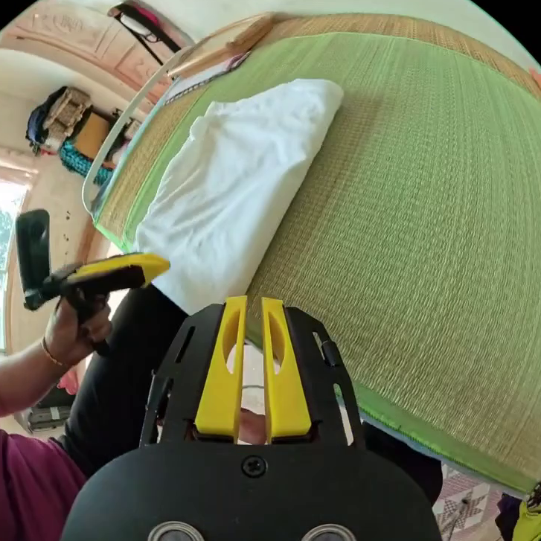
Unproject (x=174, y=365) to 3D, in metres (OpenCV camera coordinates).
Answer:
(-0.038, 0.036, 0.070)

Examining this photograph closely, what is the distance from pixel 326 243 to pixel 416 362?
0.144m

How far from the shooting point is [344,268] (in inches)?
7.92

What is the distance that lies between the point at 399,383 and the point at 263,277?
17.7 centimetres

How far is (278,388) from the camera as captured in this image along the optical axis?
0.219 ft

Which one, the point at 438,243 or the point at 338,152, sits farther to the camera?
the point at 338,152

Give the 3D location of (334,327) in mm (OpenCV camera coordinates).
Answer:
(61, 52, 188)

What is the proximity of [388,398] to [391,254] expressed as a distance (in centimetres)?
13.5

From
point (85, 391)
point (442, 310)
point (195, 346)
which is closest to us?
point (195, 346)

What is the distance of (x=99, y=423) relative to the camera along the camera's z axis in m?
0.189

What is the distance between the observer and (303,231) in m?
0.231

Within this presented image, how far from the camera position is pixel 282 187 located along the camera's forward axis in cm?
24.3

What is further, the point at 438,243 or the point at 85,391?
the point at 85,391

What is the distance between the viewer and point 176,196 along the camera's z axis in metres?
0.319

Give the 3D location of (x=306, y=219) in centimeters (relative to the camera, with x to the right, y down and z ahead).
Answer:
(4.1, -5.8, 23.3)

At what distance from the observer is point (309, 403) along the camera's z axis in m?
0.061

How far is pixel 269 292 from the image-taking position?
226 millimetres

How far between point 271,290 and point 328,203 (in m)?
0.117

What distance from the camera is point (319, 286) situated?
20.5 centimetres

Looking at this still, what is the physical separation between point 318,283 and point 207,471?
0.616ft

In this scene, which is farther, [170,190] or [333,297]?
[170,190]

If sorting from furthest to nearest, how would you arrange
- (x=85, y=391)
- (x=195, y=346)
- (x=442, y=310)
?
(x=85, y=391) > (x=442, y=310) > (x=195, y=346)

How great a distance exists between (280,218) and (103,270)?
0.660 ft
